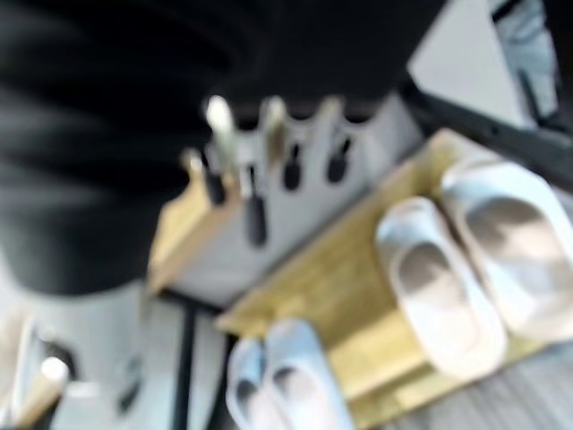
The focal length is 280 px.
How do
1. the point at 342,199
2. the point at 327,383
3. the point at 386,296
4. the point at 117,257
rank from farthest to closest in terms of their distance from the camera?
the point at 342,199
the point at 386,296
the point at 327,383
the point at 117,257

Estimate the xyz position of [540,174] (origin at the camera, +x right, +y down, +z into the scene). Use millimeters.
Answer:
(227, -47, 239)

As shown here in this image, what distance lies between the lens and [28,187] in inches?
2.62

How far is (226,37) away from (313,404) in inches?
18.69

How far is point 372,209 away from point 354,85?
424 millimetres

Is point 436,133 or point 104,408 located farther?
point 436,133

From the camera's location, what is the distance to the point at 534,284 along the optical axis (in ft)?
1.003

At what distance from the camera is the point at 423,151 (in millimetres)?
433

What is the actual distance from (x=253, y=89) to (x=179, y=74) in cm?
3.0

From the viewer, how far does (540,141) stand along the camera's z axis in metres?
0.235

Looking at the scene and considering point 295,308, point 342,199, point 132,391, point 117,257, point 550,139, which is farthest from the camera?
point 295,308

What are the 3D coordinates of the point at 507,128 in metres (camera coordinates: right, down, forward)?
(0.219, -0.094, 0.264)

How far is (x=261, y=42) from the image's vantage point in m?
0.065

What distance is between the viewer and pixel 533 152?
0.237 meters

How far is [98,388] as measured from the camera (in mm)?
135

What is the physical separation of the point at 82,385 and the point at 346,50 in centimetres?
17.0

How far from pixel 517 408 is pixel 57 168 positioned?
0.715 meters

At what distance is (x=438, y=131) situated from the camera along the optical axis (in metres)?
0.438

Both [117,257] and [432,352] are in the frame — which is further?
[432,352]

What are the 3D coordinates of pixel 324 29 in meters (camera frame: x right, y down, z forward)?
(0.012, -0.046, 0.065)

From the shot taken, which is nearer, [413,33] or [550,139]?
[413,33]

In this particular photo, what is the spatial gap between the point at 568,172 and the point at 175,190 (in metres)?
0.283

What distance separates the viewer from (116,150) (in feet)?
0.200
